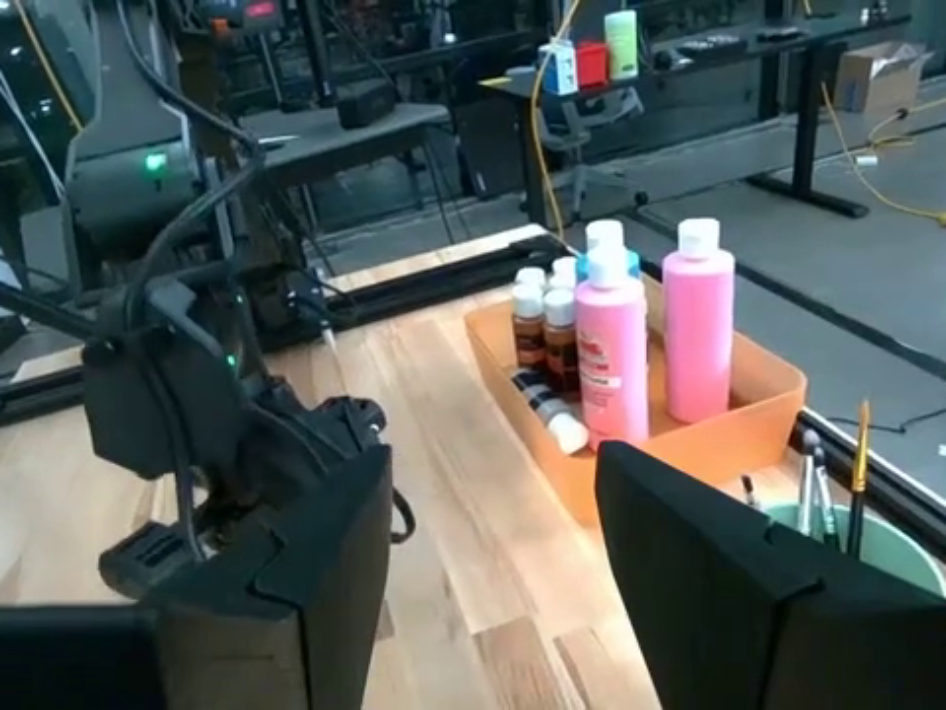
Could you work out the full three-part move from my fingertips to the green cup at pixel (x=893, y=553)? Round it. Tell me briefly.
Answer:
Estimate: 18 cm to the right, 12 cm down and 13 cm forward.
you're the gripper. is the orange tray at pixel (x=732, y=444) less than 70 cm from your fingertips?
Answer:
Yes.
